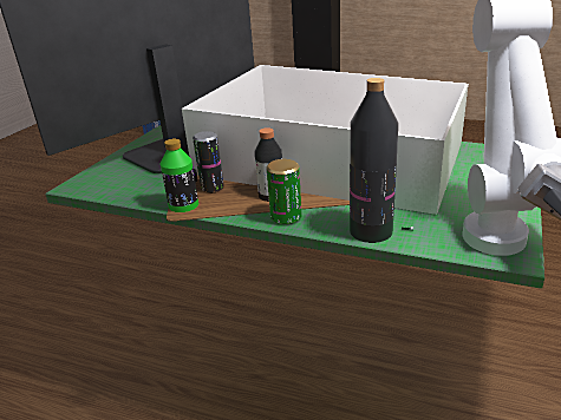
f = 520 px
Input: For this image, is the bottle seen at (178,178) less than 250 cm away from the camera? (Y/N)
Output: Y
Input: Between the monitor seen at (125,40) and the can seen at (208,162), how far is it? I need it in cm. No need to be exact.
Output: That's roughly 35 cm.
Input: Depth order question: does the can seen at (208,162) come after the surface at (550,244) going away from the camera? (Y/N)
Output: N
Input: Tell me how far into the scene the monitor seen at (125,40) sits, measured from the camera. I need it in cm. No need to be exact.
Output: It's roughly 123 cm from the lens.
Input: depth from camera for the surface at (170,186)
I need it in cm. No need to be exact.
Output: 111 cm or so.
